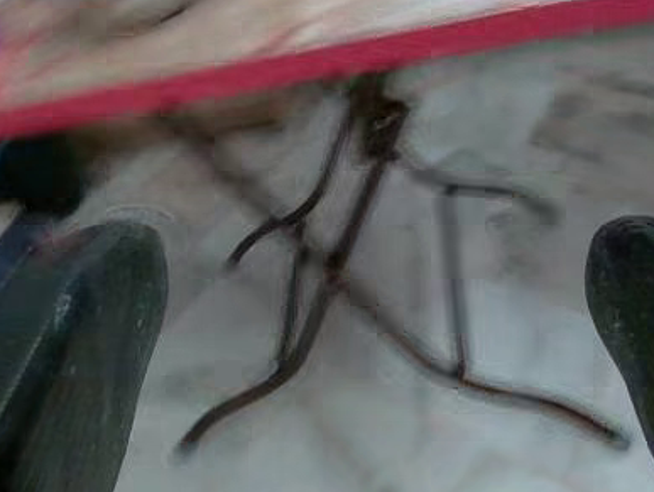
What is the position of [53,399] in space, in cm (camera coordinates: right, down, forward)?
(-2.5, 1.4, 6.3)

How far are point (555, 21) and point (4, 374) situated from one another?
0.356 meters

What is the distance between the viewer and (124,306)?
86mm

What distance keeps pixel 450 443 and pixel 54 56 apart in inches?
30.54

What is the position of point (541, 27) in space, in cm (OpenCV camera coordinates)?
(11.5, -11.7, 36.0)

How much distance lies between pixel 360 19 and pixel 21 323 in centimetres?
37.3

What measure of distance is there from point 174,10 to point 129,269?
0.450 m

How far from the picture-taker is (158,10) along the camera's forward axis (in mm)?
476

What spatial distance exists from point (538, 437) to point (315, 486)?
329 millimetres

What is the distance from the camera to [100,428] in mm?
78

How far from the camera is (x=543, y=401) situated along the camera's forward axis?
102.8cm

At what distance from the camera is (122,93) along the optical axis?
423 millimetres

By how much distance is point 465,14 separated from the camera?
375 mm

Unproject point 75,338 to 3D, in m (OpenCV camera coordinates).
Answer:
(-0.025, 0.009, 0.069)

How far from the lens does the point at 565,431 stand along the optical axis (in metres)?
0.991

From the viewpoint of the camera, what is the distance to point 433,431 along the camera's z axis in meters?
1.043

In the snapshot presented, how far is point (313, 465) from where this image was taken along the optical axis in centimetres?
104.6
